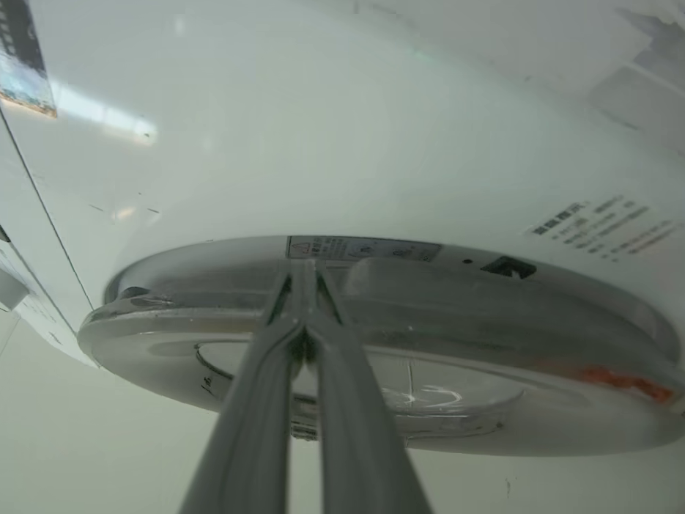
Q1. I'd like to know the distance between point 70,325 and point 402,180. Use m. A rough figure will do. Just the number.
A1. 0.34

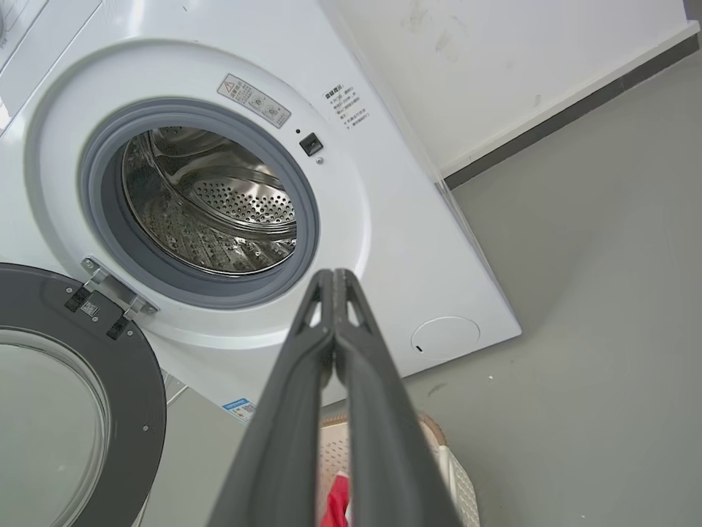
Q2. I'd like to know the distance between point 407,158 and the white washing machine seen at 404,241. Use m. A rough figure will do. Just the number.
A2. 0.12

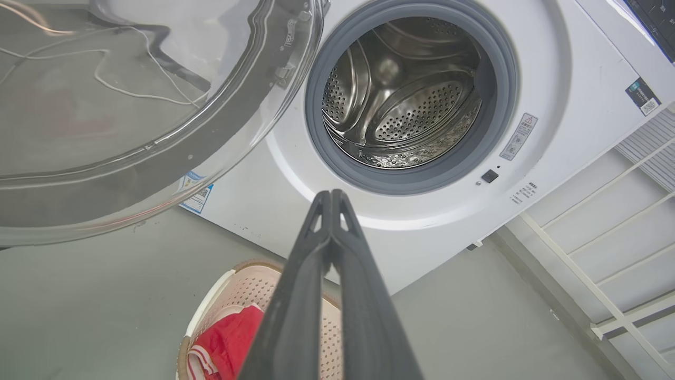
Q3. I'd like to know the distance between point 487,102 and the white rack seen at 607,248. Use m. A rough figure will do. Just the number.
A3. 1.78

